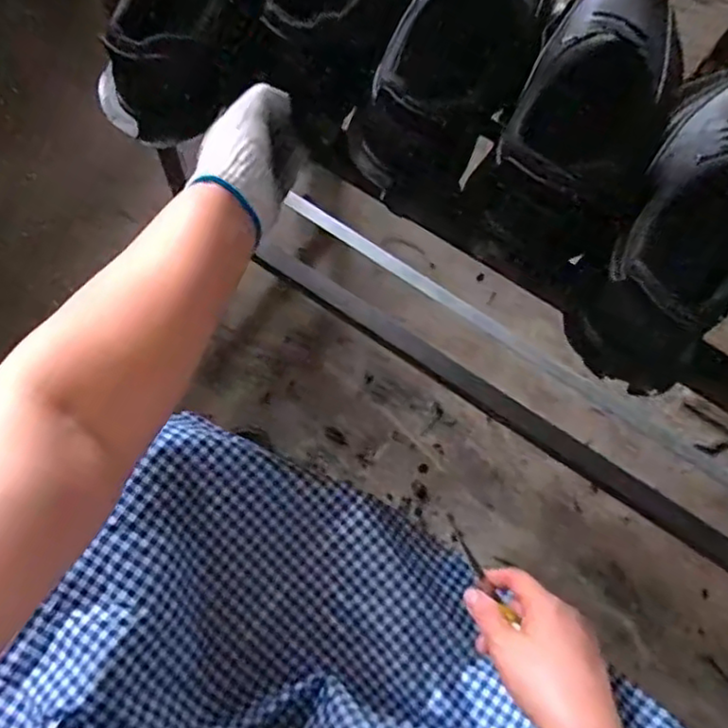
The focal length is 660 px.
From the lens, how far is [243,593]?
512 millimetres

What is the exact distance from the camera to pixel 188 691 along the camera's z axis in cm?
46.0

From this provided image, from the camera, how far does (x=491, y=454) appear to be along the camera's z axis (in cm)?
105.7

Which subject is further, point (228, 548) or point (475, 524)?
point (475, 524)

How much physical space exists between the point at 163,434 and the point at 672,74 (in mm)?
513

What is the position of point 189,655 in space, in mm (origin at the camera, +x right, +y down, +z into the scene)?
(-127, 211, 467)

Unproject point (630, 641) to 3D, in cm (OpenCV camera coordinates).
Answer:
(38.0, 40.0, 96.9)

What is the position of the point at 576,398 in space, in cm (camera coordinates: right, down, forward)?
(33.2, 5.5, 105.6)

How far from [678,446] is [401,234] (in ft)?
1.815

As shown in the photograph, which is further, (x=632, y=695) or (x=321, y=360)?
(x=321, y=360)

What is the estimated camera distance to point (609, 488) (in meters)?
1.018

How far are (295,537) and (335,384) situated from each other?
0.547 m

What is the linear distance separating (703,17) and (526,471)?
1089 mm

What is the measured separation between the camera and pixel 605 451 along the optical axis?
1.034 m

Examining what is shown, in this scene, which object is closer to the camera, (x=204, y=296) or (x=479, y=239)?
(x=204, y=296)

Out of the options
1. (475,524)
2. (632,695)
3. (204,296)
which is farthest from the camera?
(475,524)

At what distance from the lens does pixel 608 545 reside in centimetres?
100.5

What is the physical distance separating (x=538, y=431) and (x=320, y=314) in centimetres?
40.1

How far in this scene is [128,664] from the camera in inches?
16.91

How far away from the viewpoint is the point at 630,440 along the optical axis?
1054mm

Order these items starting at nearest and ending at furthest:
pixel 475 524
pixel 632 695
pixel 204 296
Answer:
pixel 204 296, pixel 632 695, pixel 475 524

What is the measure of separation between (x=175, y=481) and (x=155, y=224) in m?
0.188

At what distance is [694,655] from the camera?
93.8cm
